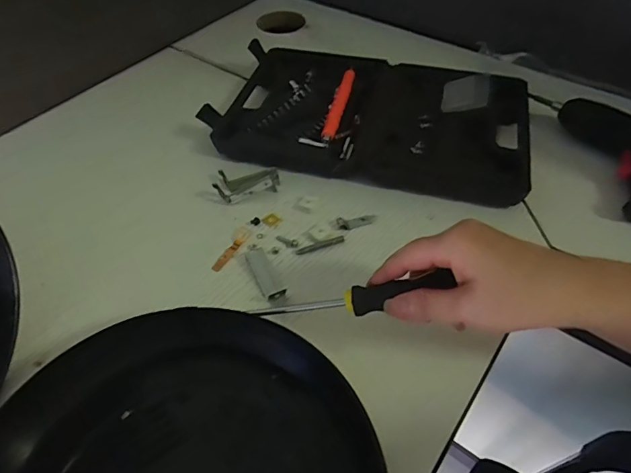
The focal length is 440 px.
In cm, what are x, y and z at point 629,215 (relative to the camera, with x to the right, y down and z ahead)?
(30.6, -2.1, 42.9)

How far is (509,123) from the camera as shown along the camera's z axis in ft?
1.691

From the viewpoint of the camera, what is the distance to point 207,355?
326 millimetres

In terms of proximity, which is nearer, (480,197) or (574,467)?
(480,197)

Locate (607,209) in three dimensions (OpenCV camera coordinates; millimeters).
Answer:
(289, -27, 437)

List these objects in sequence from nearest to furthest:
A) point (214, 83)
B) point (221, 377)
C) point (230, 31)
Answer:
1. point (221, 377)
2. point (214, 83)
3. point (230, 31)

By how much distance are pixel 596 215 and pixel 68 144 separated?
57.0 centimetres

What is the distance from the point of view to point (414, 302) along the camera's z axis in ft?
0.932

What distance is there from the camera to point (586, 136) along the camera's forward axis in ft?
1.594

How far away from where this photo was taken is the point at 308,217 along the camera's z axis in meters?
0.444

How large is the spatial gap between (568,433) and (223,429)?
61.3 centimetres

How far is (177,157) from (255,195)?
10.8 centimetres

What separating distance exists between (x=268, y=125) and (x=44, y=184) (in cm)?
23.9

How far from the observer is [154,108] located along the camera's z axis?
1.860 feet

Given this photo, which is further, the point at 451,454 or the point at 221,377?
the point at 451,454

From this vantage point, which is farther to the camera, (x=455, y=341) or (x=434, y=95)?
(x=434, y=95)

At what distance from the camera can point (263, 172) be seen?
477 mm

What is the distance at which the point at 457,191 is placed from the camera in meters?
0.462

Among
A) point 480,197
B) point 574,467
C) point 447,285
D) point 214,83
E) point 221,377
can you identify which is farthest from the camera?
point 214,83

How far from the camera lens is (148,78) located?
61.9 cm

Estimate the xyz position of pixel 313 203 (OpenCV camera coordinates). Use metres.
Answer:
(-0.002, -0.034, 0.452)

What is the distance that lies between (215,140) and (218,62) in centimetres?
19.7

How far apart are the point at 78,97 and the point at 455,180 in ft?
1.650
